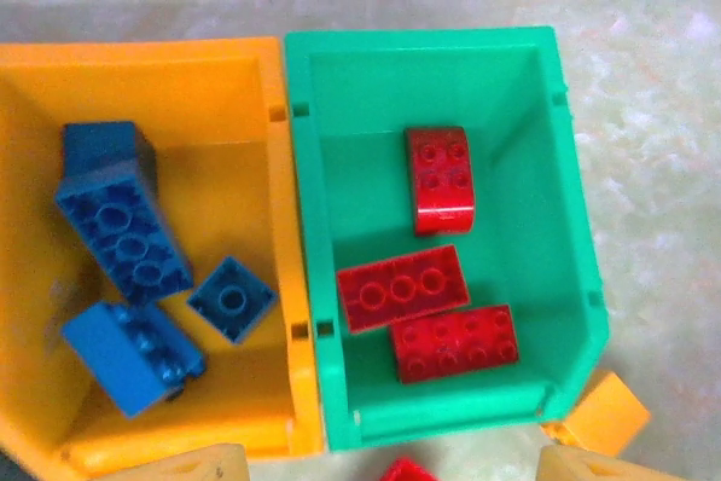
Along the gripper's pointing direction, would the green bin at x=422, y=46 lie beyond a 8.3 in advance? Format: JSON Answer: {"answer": false}
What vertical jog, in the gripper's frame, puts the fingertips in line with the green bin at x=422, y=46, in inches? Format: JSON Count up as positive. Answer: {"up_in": 2.5}
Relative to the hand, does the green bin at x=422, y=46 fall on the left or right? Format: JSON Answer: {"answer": "right"}
